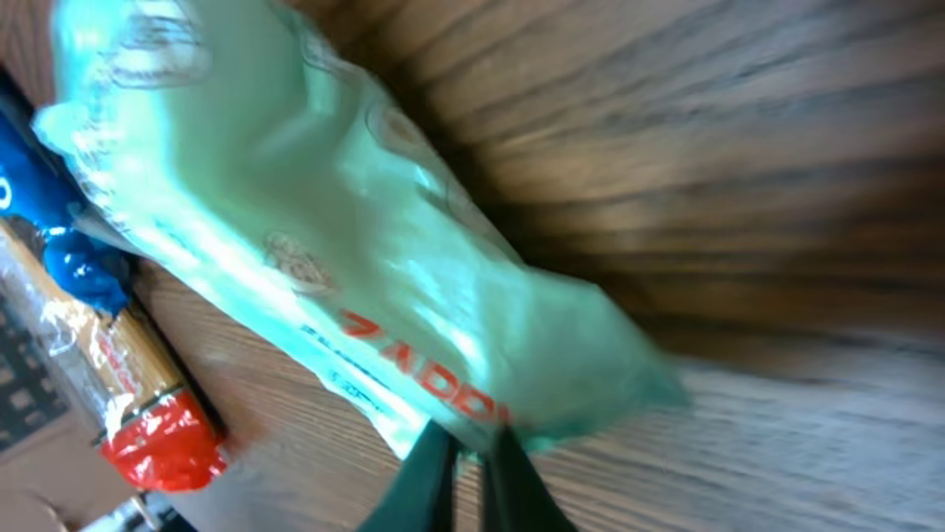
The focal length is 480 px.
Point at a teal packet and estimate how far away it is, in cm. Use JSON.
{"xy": [254, 163], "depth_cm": 8.2}
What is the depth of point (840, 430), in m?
0.077
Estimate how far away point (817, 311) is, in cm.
7.2
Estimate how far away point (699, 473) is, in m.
0.098
